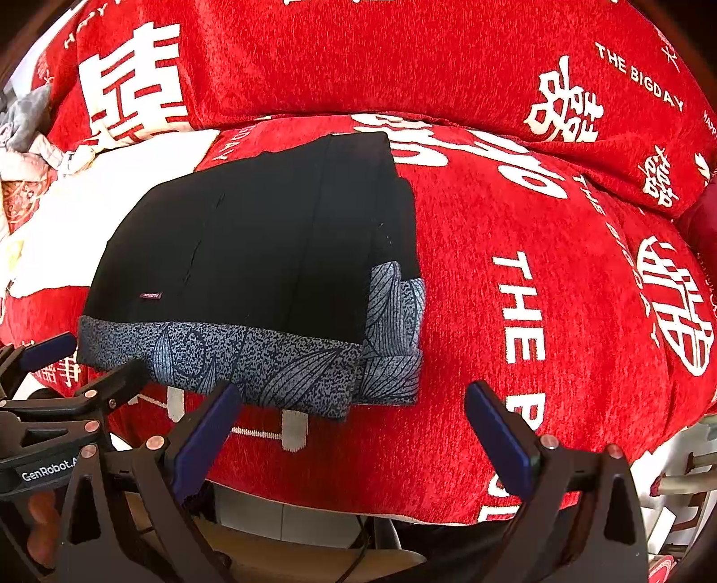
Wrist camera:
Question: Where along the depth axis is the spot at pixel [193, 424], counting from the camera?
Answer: 7.5 cm

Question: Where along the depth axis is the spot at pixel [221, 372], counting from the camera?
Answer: 13.0 cm

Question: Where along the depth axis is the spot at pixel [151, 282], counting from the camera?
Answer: 15.8 cm

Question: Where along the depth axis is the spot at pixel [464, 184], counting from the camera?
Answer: 27.7 cm

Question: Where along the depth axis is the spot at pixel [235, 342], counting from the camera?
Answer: 13.3 cm

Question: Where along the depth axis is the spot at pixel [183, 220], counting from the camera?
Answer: 17.8 cm

